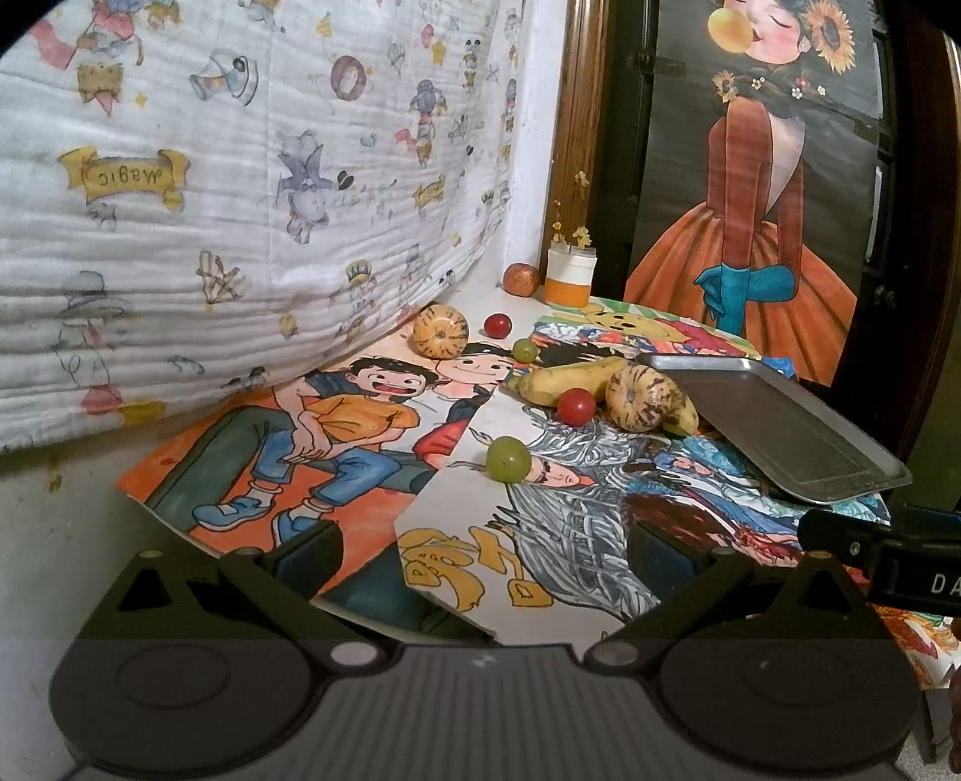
Prompt: How must the green grape seen at 509,456 translate in the camera frame (left/right, up/down, forward/back) to arrive where the painted poster seen at 755,212 is?
Response: 59.5 centimeters to the right, 48.0 centimeters up and 54.8 centimeters forward.

Prompt: is the painted poster farther from the camera than the metal tray seen at 812,454 or closer? one word please
Response: Farther.

Prompt: Is the green grape too wide to go between the gripper's fingers at their full opening of 6 centimeters? True or false?
Response: False.

Prompt: To bring the metal tray seen at 812,454 to the green grape, is the motion to the right or to the left in the image?
Response: Left.

